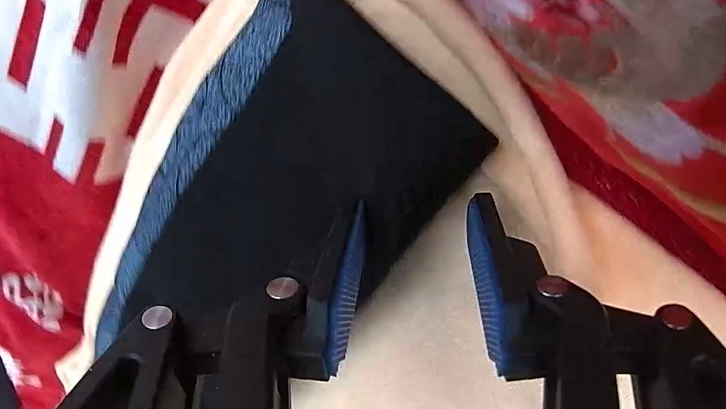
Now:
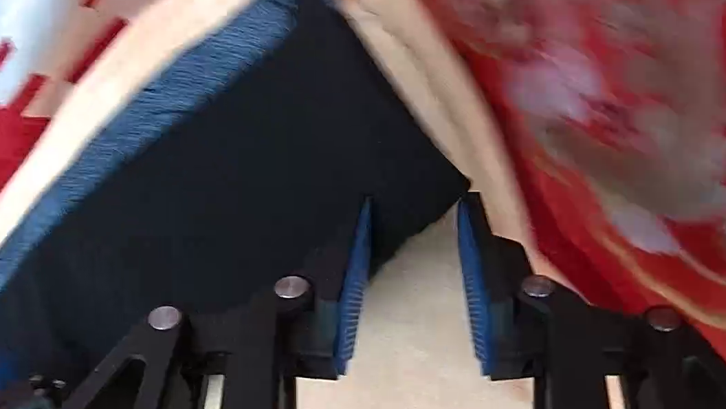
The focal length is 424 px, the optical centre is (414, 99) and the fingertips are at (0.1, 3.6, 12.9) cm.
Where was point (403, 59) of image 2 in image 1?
[407, 19]
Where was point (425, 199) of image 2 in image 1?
[453, 155]
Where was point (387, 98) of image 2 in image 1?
[397, 62]
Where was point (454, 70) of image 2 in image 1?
[454, 14]
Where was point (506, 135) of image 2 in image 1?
[510, 65]
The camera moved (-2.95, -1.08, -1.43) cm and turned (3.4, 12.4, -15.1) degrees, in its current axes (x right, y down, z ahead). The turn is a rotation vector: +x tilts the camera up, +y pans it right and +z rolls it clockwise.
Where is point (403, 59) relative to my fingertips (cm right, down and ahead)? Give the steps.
In image 1: (407, 19)
Lens distortion: small
Without the rotation = (407, 19) rotated by (-3.4, -12.4, 15.1) degrees = (333, 32)
Shift in x = 333 - 403 = -70 px
Pixels from centre = 333 - 414 = -81 px
Depth = (focal length · move right - pixels from centre · move ahead) / shift = (424 · (-2.95) - (-81) · (-1.43)) / (-70) = (-1250.8 - 115.83) / (-70) = -1366.63 / (-70) = 19.5 cm
Right of the camera = (x - centre x) · depth / focal length = (403 - 414) · 19.5 / 424 = -0.5 cm
Down from the camera = (y - centre y) · depth / focal length = (59 - 99) · 19.5 / 424 = -1.8 cm
From the fingertips = (right, down, depth) - fingertips = (-0.5, -1.8, 19.5) - (0.1, 3.6, 12.9) = (-0.6, -5.4, 6.6) cm
Between the fingers? no
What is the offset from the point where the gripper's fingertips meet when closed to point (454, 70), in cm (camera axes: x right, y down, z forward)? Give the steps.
In image 1: (454, 14)
Lens distortion: small
Without the rotation = (454, 14) rotated by (-3.4, -12.4, 15.1) degrees = (380, 41)
Shift in x = 380 - 454 = -74 px
Pixels from centre = 380 - 414 = -34 px
Depth = (focal length · move right - pixels from centre · move ahead) / shift = (424 · (-2.95) - (-34) · (-1.43)) / (-74) = (-1250.8 - 48.62) / (-74) = -1299.42 / (-74) = 17.6 cm
Right of the camera = (x - centre x) · depth / focal length = (454 - 414) · 17.6 / 424 = 1.7 cm
Down from the camera = (y - centre y) · depth / focal length = (70 - 99) · 17.6 / 424 = -1.2 cm
From the fingertips = (right, down, depth) - fingertips = (1.7, -1.2, 17.6) - (0.1, 3.6, 12.9) = (1.6, -4.8, 4.7) cm
Between the fingers? no
